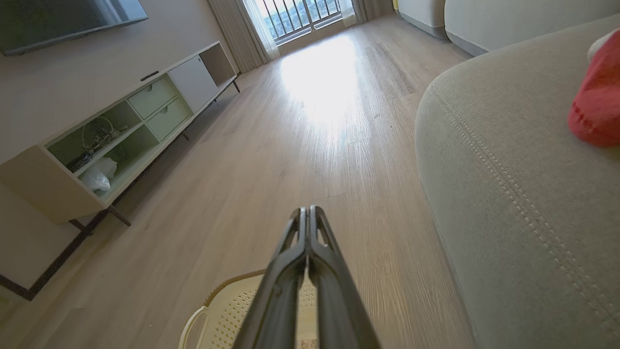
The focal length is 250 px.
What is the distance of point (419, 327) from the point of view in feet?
1.495

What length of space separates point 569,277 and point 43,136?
179.9 centimetres

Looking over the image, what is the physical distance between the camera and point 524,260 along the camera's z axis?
0.204m

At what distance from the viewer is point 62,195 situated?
102.8cm

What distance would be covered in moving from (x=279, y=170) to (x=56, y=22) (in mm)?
1443

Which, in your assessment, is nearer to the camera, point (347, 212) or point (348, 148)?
point (347, 212)

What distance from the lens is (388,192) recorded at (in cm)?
74.7

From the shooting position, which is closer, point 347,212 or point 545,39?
point 545,39

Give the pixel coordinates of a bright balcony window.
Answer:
(296,11)

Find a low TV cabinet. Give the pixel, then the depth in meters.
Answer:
[120, 124], 1.357 meters

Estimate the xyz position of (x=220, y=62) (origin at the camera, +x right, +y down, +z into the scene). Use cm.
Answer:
(-82.8, -103.8, 228.6)

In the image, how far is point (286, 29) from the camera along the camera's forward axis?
3.251 metres

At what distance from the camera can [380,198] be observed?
0.737 metres

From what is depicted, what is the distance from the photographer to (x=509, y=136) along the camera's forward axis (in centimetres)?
25.8

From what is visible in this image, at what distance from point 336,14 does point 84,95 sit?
2894 mm

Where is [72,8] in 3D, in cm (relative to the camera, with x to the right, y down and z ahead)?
(-133.7, -93.6, 130.3)

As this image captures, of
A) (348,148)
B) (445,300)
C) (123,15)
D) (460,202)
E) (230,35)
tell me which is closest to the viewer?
(460,202)

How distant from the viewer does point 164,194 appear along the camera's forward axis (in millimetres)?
1343

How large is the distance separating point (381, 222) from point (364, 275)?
156 mm
